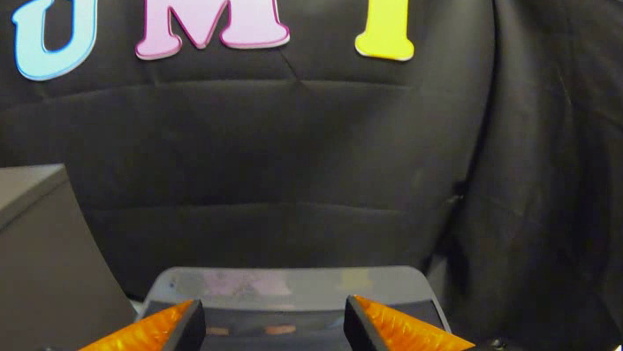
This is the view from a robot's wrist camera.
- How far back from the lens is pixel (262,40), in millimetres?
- 479 mm
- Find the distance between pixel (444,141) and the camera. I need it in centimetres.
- 61.6 cm
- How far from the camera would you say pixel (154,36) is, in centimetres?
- 43.6 cm
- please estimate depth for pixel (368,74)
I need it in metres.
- 0.536 m
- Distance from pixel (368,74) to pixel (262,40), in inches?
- 8.5 in
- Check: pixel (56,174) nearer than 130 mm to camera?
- no
